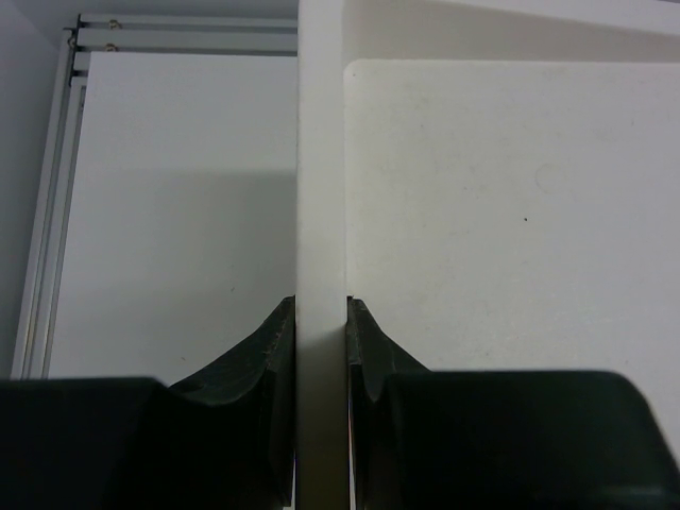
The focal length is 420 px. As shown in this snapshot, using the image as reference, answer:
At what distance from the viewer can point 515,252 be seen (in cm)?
15.8

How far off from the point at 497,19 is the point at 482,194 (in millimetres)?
66

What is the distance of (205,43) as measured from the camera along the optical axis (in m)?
0.43

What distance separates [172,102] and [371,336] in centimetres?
40.0

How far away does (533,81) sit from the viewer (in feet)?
0.56

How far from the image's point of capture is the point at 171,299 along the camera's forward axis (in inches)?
14.92

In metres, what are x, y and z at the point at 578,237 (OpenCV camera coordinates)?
(0.090, -0.007, 0.159)

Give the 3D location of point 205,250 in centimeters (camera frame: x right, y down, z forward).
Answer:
(-12.9, -0.5, 38.8)

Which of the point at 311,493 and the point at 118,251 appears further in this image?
the point at 118,251

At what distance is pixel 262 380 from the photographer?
0.07 m

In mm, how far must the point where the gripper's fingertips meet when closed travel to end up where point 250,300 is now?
245

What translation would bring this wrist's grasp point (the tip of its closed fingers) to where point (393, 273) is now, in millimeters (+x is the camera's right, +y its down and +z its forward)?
(25, -12, 6)

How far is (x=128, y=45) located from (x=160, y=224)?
0.20 metres

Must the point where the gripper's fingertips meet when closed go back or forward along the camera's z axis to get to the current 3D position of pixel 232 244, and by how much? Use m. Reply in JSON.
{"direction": "forward", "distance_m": 0.240}

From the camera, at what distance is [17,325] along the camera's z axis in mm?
391

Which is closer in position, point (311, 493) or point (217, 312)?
point (311, 493)

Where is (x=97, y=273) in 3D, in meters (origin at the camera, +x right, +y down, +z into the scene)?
(-0.228, 0.017, 0.382)

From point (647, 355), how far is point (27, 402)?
0.613 feet

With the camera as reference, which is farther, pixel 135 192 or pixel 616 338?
pixel 135 192

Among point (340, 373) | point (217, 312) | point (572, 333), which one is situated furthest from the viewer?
point (217, 312)

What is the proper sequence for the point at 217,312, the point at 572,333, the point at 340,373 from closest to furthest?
the point at 340,373 < the point at 572,333 < the point at 217,312

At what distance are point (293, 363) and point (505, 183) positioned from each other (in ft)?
0.39

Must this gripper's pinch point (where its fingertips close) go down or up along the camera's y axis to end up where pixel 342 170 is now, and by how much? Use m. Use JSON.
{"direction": "up", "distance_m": 0.044}

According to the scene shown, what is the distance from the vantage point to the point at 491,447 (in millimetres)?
30

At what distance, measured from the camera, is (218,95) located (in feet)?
1.37

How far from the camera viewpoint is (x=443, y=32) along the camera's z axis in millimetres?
159

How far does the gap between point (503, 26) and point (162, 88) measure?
0.36 meters
